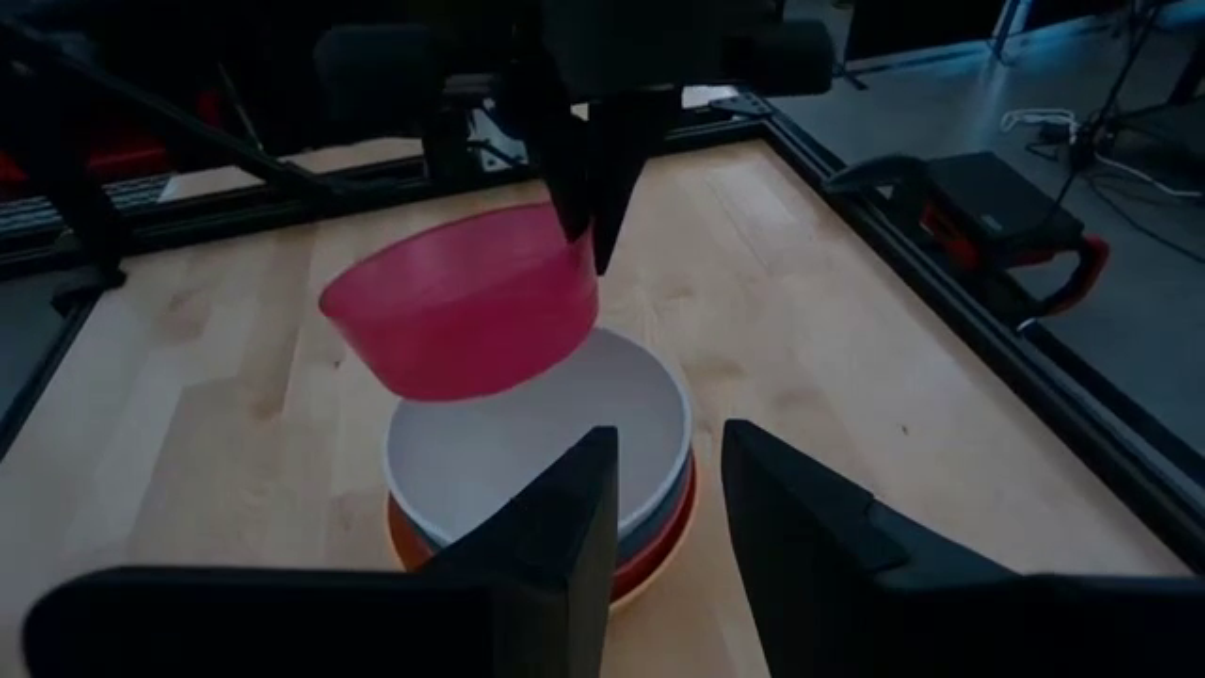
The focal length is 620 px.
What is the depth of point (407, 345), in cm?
22.5
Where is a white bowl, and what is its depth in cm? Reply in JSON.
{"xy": [471, 449], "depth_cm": 33.4}
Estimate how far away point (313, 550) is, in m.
0.378
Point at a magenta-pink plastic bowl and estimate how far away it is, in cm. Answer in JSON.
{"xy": [462, 309], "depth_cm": 21.9}
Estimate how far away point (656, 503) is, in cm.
26.2
